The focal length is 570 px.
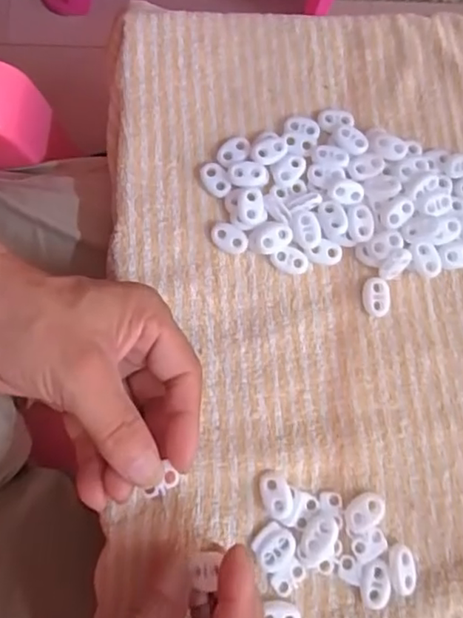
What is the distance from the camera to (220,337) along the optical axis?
1.098ft

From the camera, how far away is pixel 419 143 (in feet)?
1.13

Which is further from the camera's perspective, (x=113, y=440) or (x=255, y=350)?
(x=255, y=350)

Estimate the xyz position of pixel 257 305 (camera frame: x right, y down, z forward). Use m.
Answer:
(0.015, -0.007, 0.337)

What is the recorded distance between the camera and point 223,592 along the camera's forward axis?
279 millimetres

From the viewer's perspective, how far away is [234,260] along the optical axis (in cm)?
33.4

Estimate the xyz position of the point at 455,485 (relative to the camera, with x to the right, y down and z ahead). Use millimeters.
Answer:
(122, 89, 344)

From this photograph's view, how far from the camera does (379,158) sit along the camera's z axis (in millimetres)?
333

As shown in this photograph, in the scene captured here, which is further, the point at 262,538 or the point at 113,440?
the point at 262,538

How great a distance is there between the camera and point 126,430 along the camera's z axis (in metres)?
0.27

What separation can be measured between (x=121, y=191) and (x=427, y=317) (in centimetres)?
19.6

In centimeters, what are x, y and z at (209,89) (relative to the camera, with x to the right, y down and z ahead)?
(-1.4, -14.1, 33.8)

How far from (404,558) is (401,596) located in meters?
0.02

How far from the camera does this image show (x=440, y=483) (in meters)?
0.34

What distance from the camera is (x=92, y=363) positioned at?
256 millimetres

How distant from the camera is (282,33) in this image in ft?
1.12

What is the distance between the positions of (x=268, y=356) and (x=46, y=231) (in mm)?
165

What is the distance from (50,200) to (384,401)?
24.2 cm

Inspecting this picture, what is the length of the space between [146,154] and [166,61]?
0.06 m

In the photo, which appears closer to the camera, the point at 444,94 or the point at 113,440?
the point at 113,440

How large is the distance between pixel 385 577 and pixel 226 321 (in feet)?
0.50
